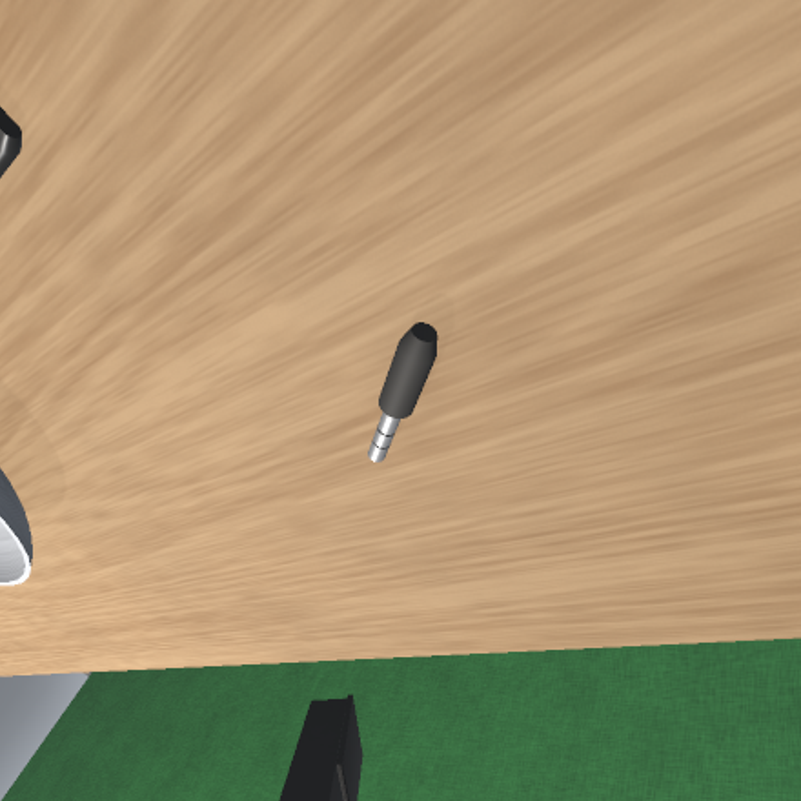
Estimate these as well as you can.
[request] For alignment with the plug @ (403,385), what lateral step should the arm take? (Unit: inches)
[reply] Left: 1.8 inches.
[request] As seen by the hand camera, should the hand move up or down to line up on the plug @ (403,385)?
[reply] Up.
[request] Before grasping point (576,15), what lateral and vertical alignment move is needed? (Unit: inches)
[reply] Left: 0.3 inches; up: 4.9 inches.
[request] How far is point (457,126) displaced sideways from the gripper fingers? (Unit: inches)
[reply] Left: 1.2 inches.
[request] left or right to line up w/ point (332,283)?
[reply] Left.
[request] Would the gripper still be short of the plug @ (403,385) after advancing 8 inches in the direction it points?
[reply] No.
